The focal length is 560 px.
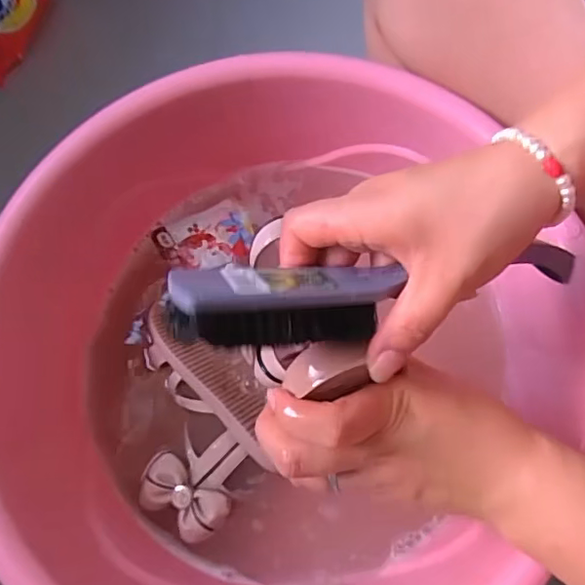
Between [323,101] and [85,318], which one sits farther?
[85,318]

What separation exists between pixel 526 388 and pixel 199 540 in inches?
11.57

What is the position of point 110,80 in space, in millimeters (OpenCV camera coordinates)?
(-381, -453, 1199)

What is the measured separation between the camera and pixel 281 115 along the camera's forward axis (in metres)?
0.497

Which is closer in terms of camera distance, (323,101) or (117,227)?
(323,101)

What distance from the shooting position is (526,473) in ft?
0.903

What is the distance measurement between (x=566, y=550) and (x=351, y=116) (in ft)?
1.192

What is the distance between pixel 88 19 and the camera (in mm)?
1144

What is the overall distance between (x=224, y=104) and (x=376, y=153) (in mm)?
143

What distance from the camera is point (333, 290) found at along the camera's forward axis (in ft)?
0.837

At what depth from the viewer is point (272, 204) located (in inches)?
21.56

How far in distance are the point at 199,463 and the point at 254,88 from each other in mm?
320

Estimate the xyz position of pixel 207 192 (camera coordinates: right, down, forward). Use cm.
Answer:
(-8.2, -10.0, 55.7)

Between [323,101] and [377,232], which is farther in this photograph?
[323,101]

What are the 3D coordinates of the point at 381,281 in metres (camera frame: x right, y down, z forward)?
(0.045, -0.006, 0.272)

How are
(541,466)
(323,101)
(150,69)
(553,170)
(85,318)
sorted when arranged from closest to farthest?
(553,170) < (541,466) < (323,101) < (85,318) < (150,69)

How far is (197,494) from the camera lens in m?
0.477

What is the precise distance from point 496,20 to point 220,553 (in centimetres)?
46.7

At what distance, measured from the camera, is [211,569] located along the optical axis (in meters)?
0.466

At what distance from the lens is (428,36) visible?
415mm

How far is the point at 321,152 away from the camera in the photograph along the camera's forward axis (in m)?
0.538

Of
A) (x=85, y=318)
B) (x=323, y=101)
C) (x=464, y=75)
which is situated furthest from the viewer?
(x=85, y=318)

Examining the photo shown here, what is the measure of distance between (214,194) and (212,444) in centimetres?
23.7
